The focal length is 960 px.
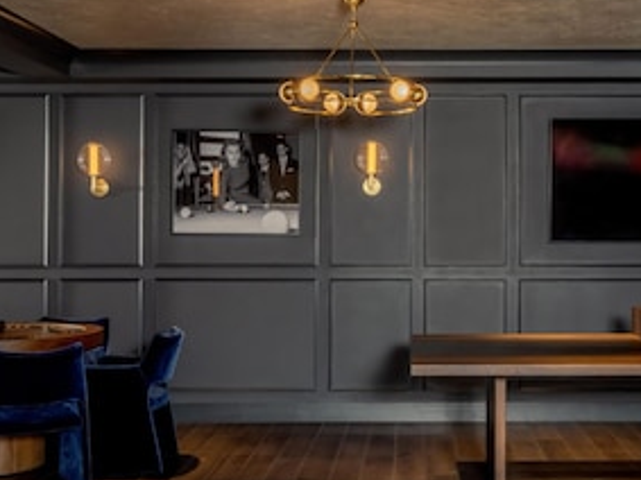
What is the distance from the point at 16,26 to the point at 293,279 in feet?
8.13

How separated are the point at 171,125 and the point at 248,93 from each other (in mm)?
607

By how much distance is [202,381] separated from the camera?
705 centimetres

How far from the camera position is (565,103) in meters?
6.75

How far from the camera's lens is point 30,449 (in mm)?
5621

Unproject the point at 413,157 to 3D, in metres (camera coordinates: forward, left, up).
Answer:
(6.86, -0.68, 0.60)

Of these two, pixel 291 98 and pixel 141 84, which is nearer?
pixel 291 98

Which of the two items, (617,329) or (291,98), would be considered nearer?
(291,98)

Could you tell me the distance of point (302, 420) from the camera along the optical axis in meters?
6.91

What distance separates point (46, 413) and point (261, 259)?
92.6 inches

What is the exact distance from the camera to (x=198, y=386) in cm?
705

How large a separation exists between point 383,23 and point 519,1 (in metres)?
0.95

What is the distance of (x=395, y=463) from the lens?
18.4ft

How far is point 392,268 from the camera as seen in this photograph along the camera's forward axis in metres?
6.92

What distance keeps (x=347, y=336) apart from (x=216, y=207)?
133 cm

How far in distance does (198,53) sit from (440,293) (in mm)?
2407

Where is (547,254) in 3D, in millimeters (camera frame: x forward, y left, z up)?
(6816, -1648, -107)

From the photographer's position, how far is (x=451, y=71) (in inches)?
257

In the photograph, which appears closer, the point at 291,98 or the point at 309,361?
the point at 291,98

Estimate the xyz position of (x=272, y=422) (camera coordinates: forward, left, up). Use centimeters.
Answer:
(692, 32, -129)

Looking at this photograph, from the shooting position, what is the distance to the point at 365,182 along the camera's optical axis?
6516mm
